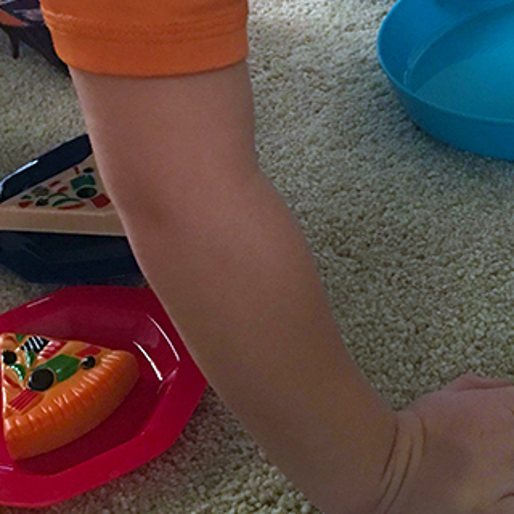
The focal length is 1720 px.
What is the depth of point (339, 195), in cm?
74.3
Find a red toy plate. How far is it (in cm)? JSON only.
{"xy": [92, 456], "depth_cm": 64.2}
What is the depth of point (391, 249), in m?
0.71
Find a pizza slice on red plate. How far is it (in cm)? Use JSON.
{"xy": [58, 389], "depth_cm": 64.3}
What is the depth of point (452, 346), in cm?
65.6
